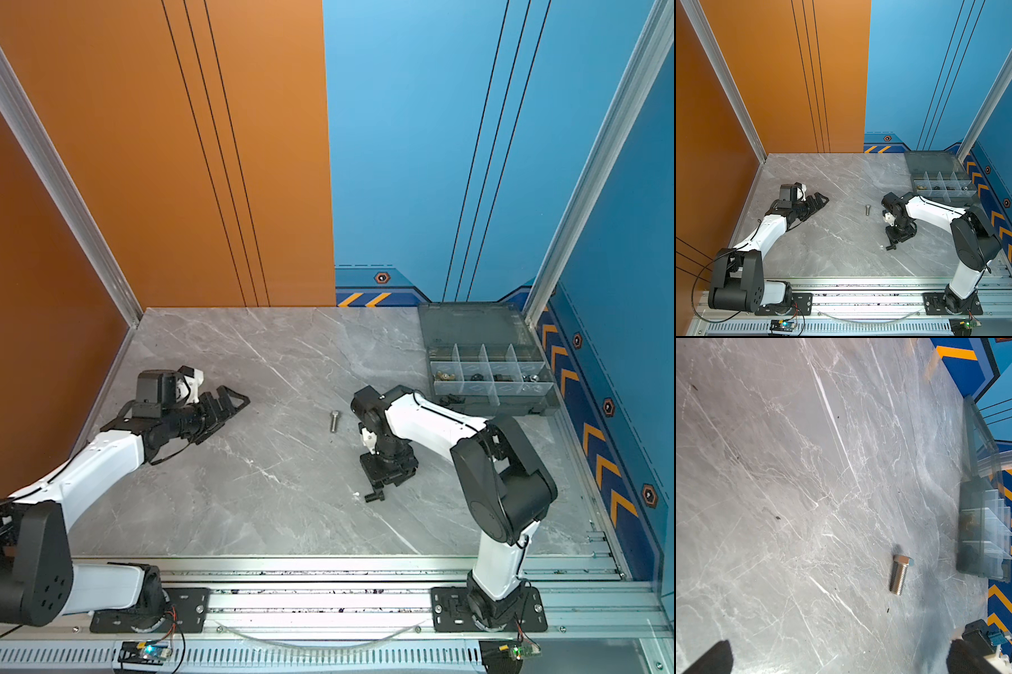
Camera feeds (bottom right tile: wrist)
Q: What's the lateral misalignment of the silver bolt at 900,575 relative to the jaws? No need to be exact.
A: 0.08 m right.
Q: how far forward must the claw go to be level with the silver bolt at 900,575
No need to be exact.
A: Around 0.19 m.
